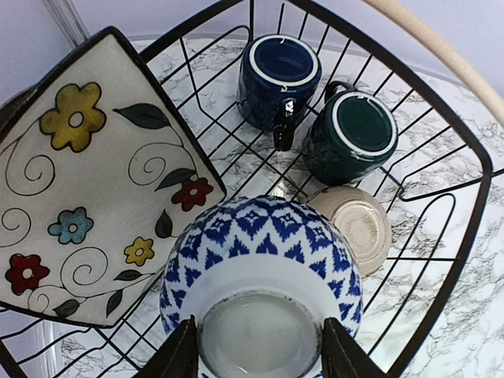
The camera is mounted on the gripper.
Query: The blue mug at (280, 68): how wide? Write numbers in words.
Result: Three inches.
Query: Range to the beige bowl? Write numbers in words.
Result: Nine inches.
